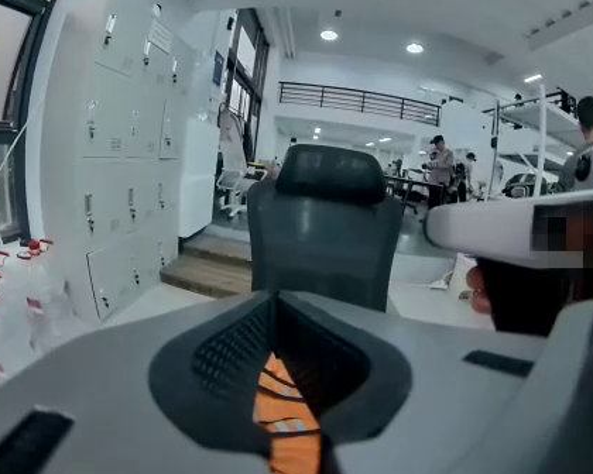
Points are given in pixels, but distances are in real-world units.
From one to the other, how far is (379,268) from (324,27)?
6251 millimetres

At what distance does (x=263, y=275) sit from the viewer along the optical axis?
658 mm

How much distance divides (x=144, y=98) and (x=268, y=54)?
5.515 m

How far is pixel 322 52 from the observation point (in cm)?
463.5

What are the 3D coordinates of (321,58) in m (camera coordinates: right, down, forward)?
(0.818, -4.887, 4.605)

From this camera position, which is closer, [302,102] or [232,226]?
[232,226]

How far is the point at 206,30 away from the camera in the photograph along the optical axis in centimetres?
163.7

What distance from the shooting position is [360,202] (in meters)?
0.680

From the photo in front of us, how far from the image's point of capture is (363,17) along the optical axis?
3357 mm

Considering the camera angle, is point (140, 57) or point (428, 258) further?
point (428, 258)

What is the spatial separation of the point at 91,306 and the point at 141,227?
1.845ft

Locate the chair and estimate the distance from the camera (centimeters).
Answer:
[325,225], 67.6 centimeters

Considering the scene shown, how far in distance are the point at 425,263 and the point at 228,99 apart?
403.3 cm

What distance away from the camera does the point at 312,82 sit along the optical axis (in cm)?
481.3

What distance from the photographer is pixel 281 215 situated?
26.12 inches

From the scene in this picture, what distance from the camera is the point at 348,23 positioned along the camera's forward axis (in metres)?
3.600

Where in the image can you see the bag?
[297, 436]

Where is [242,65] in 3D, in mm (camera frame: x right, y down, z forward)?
(-1081, -3507, 3378)

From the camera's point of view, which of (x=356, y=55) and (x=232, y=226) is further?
(x=356, y=55)
